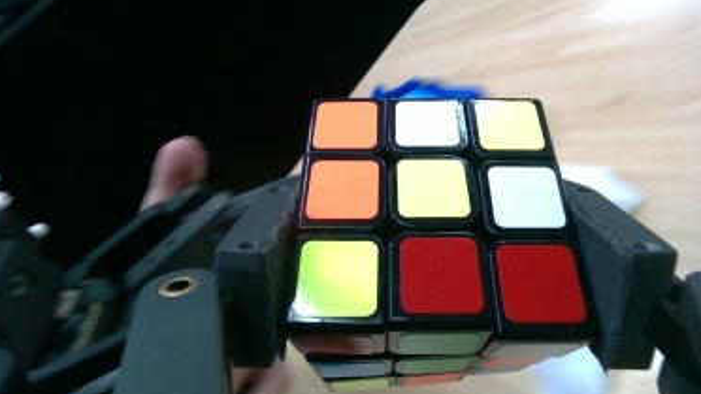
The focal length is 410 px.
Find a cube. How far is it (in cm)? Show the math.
Location: (436, 189)
Opposite edges: (298, 246), (575, 240)
Apparent size = √((575 - 298)² + (246 - 240)²) = 277 px
Actual size ≈ 5.7 cm
Depth = focal length × actual size / apparent size = 410 × 5.7 / 277 = 8.4 cm
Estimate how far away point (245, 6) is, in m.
1.061
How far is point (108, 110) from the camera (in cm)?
93.6
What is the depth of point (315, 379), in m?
0.283
